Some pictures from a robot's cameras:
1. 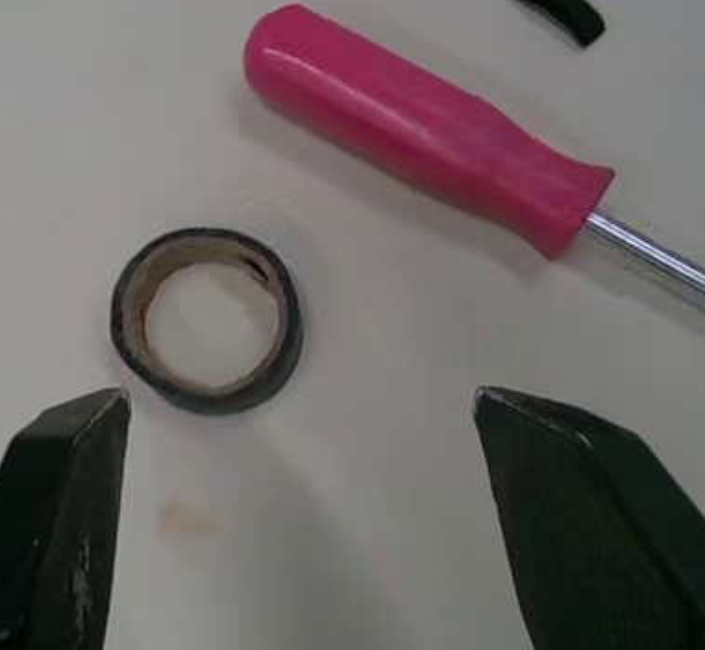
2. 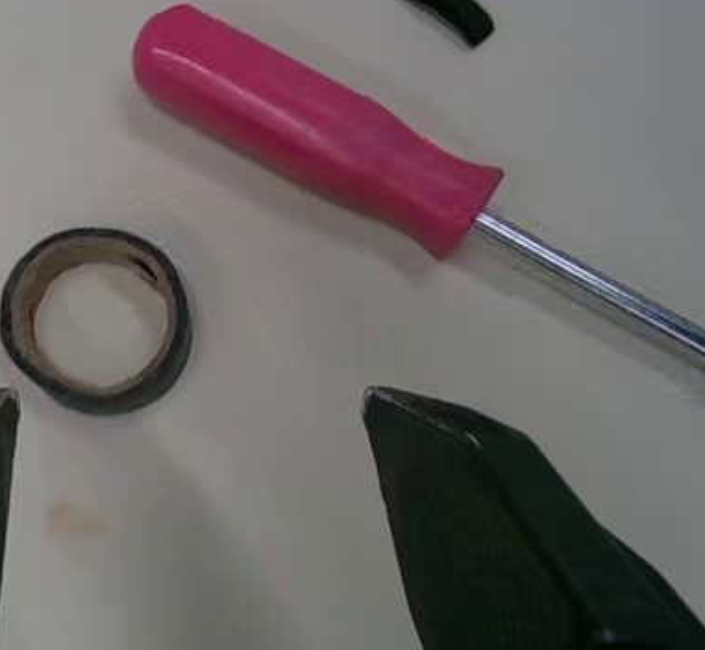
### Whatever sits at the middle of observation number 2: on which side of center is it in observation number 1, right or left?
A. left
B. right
B

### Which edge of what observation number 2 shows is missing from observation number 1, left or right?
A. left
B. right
B

